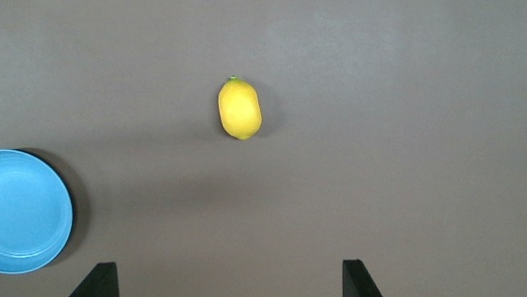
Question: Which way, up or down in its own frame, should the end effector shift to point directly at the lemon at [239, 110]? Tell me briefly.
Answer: You'd move up.

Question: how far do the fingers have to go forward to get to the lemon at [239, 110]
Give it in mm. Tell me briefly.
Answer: Around 365 millimeters to go.

